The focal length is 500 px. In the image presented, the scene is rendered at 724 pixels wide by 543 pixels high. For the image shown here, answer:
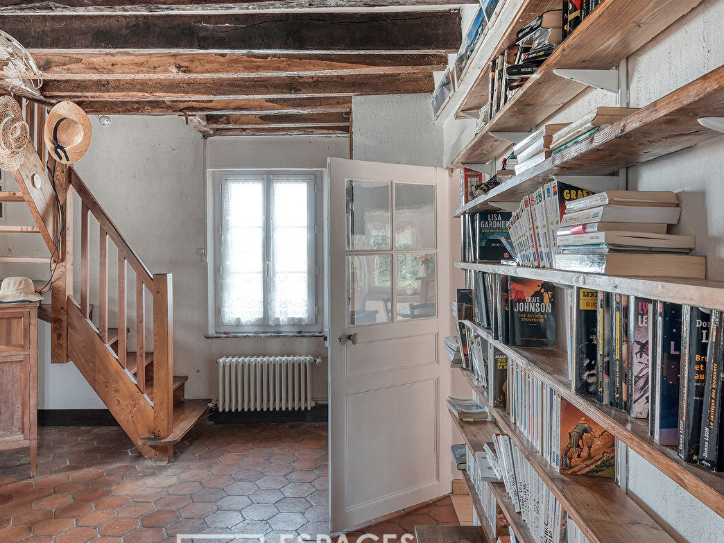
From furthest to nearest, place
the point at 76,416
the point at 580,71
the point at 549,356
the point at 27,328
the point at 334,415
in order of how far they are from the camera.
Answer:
the point at 76,416 > the point at 27,328 > the point at 334,415 > the point at 549,356 > the point at 580,71

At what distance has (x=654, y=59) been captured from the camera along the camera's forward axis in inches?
45.9

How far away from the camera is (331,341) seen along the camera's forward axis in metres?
2.82

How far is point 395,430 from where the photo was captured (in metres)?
3.09

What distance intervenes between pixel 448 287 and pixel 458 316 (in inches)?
31.7

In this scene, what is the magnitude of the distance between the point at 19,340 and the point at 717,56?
397 cm

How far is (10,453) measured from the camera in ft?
12.3

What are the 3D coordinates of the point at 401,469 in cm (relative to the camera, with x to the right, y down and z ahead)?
(23, 119, 312)

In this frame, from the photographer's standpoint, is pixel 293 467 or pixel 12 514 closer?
pixel 12 514

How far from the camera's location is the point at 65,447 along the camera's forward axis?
3953 millimetres

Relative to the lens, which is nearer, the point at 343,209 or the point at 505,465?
the point at 505,465

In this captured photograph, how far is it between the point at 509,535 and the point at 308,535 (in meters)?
1.35

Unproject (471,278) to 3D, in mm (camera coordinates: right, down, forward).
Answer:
(528, 30, 2532)

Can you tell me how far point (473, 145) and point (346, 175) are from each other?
0.87 m

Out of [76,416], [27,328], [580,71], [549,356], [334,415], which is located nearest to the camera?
[580,71]

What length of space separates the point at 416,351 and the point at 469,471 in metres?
0.91

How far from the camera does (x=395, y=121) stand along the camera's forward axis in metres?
3.50

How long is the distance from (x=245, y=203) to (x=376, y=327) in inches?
94.1

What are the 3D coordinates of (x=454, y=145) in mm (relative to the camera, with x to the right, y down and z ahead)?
(564, -785, 3169)

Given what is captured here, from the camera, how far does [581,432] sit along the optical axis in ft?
4.46

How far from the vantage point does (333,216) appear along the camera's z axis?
9.20 ft

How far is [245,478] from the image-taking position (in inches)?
137

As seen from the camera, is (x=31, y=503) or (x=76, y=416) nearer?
(x=31, y=503)
